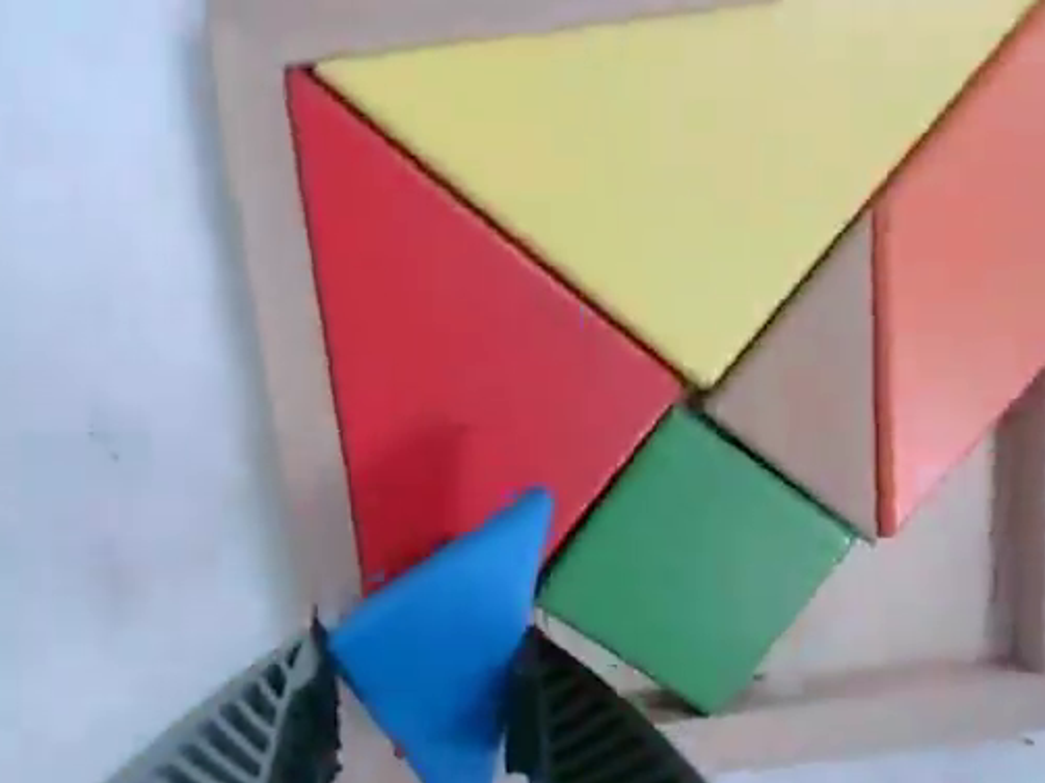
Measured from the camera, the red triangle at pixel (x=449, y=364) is 13.1 cm away.
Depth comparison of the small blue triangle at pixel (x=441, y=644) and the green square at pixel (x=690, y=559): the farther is the green square.
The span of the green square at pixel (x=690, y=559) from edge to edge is 3.5 cm.
